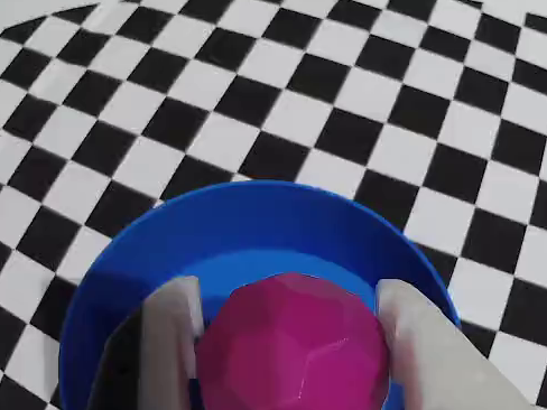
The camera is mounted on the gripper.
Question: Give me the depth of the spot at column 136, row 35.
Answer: 24.9cm

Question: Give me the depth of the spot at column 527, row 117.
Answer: 22.0cm

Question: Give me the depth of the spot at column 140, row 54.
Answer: 24.3cm

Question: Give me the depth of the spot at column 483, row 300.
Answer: 18.7cm

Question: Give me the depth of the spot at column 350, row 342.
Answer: 10.5cm

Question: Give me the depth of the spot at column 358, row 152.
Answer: 21.6cm

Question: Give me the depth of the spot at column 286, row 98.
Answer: 22.9cm

